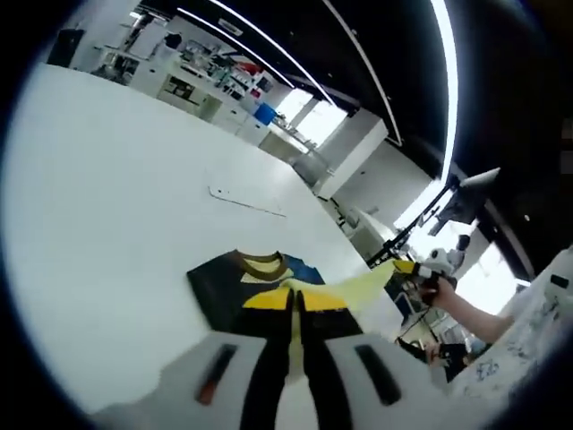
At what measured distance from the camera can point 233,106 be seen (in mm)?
2028

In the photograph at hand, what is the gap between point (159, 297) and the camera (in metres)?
0.182

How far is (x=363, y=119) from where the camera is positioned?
4.074m

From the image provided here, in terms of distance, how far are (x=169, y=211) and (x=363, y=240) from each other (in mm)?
2591

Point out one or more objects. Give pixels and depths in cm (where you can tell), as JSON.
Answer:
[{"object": "tabletop", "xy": [116, 224]}, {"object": "garment", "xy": [260, 288], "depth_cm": 32.1}]

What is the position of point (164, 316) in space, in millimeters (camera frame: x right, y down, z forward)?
(-164, 135, 168)

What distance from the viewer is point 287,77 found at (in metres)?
5.798

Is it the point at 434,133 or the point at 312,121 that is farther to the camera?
the point at 312,121

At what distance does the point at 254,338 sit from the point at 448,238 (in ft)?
16.127

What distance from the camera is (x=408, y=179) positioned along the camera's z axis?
4.297m

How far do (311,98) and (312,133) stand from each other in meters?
1.546

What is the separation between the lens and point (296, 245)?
54.9cm

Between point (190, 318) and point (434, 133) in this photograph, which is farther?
point (434, 133)

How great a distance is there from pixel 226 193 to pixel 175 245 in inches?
9.89

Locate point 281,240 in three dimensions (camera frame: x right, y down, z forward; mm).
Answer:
(-33, 83, 513)

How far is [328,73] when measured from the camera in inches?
152.16

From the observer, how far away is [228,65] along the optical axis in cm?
429.6

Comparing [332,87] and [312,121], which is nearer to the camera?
[332,87]
